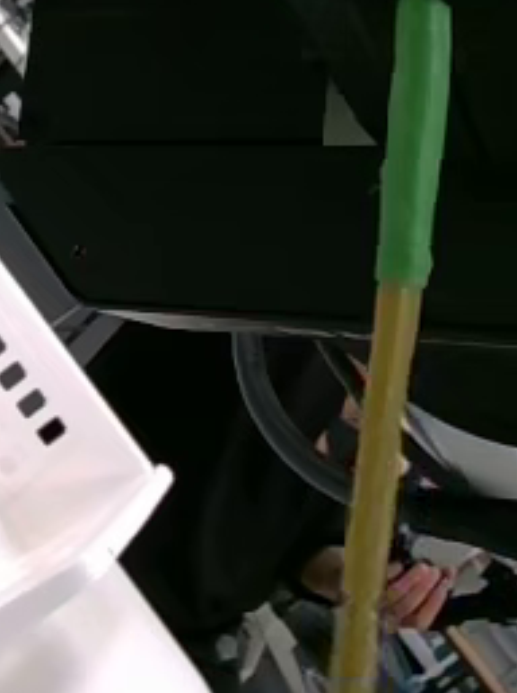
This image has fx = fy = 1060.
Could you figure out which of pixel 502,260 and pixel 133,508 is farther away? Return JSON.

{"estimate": "pixel 133,508"}

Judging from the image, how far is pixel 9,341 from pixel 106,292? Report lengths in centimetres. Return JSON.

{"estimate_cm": 67.2}

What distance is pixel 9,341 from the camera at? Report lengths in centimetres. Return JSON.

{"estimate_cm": 76.8}

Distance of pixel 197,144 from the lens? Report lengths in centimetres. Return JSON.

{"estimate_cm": 11.3}

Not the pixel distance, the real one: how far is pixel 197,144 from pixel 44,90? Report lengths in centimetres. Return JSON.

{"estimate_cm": 2.1}

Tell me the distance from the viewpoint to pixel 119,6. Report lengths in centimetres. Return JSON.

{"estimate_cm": 11.8}

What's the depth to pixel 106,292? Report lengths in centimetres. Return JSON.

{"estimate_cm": 11.6}

